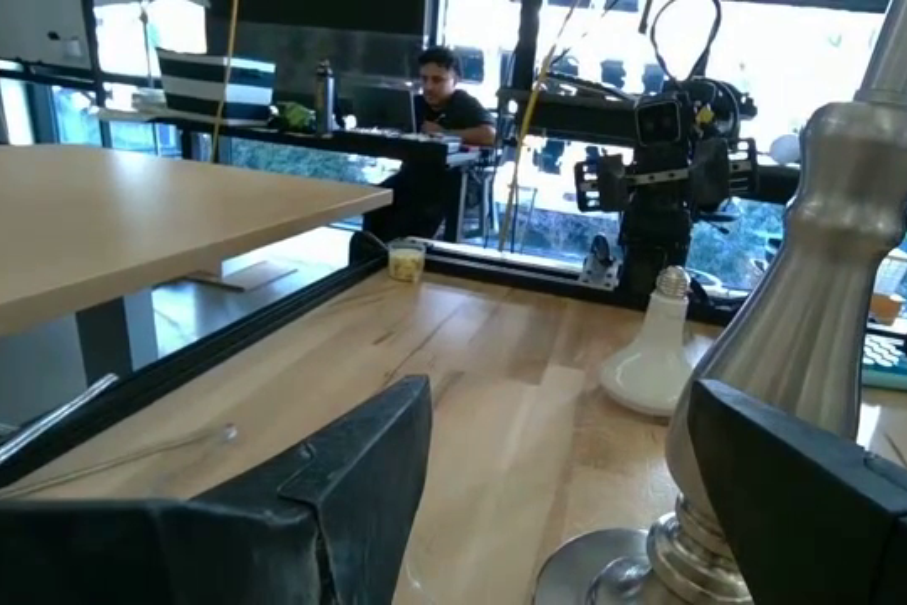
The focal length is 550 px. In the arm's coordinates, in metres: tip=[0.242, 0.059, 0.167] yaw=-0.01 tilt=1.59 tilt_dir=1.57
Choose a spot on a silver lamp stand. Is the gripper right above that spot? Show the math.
Silver lamp stand: at (879, 143)
Spot straight below the gripper: below the picture
Error right in the picture ≈ 0.094 m
Error up in the picture ≈ 0.066 m
Picture right, in the arm's axes = (cos(yaw), sin(yaw)) = (cos(-0.01), sin(-0.01)) = (1.000, -0.010)
Picture up, in the arm's axes = (-sin(yaw), cos(yaw)) = (0.010, 1.000)
Move = error right · picture right + error up · picture up = 0.094 · (1.000, -0.010) + 0.066 · (0.010, 1.000) = (0.095, 0.065) m
Goal = tip + move = (0.242, 0.059) + (0.095, 0.065) = (0.337, 0.124) m
Length of the move = √(0.095² + 0.065²) = 0.115 m
Lined up (within 0.02 m)? 0.115 ≥ 0.02, so no
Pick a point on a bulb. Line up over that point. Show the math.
Bulb: at (647, 370)
Spot straight below the gripper: below the picture
Error right in the picture ≈ 0.142 m
Error up in the picture ≈ 0.360 m
Picture right, in the arm's axes = (cos(yaw), sin(yaw)) = (cos(-0.01), sin(-0.01)) = (1.000, -0.010)
Picture up, in the arm's axes = (-sin(yaw), cos(yaw)) = (0.010, 1.000)
Move = error right · picture right + error up · picture up = 0.142 · (1.000, -0.010) + 0.360 · (0.010, 1.000) = (0.146, 0.359) m
Goal = tip + move = (0.242, 0.059) + (0.146, 0.359) = (0.388, 0.418) m
Length of the move = √(0.146² + 0.359²) = 0.388 m
Lined up to begin with (within 0.02 m)? 0.388 ≥ 0.02, so no
